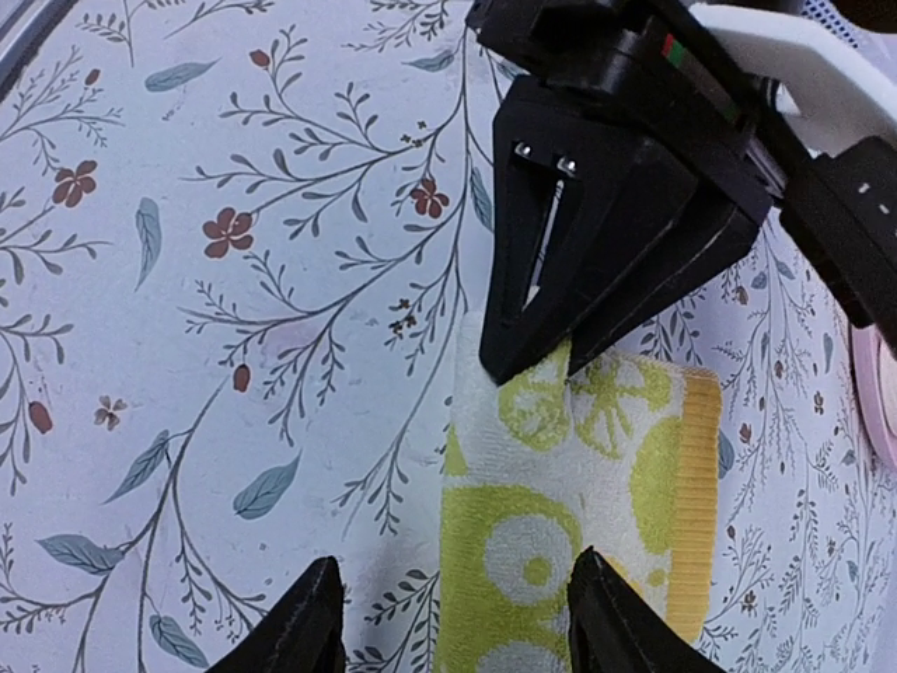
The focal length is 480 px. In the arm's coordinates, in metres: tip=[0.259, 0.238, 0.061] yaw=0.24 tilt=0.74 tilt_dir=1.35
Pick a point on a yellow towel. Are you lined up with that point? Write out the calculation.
Yellow towel: pixel (599, 459)
Going straight down, the gripper lands at: (390, 531)
Offset right in the picture ≈ 0.072 m
Offset up in the picture ≈ 0.020 m
Picture right, in the arm's axes = (cos(yaw), sin(yaw)) = (cos(0.24), sin(0.24)) = (0.971, 0.238)
Picture up, in the arm's axes = (-sin(yaw), cos(yaw)) = (-0.238, 0.971)
Move = offset right · picture right + offset up · picture up = 0.072 · (0.971, 0.238) + 0.020 · (-0.238, 0.971) = (0.065, 0.037) m
New position = tip + move = (0.259, 0.238) + (0.065, 0.037) = (0.324, 0.275) m
Distance to move = √(0.065² + 0.037²) = 0.075 m
Lined up (within 0.02 m)? 0.075 ≥ 0.02, so no
